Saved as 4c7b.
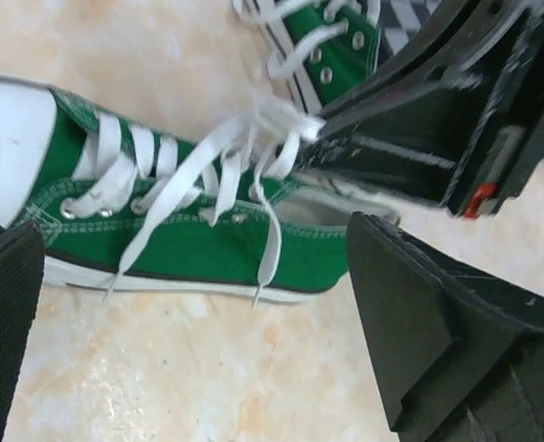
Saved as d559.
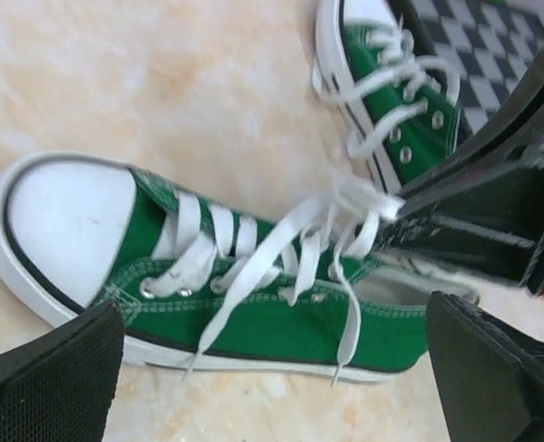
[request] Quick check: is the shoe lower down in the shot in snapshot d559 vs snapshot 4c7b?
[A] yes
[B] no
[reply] A
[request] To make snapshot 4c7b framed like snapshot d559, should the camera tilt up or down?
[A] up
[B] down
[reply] A
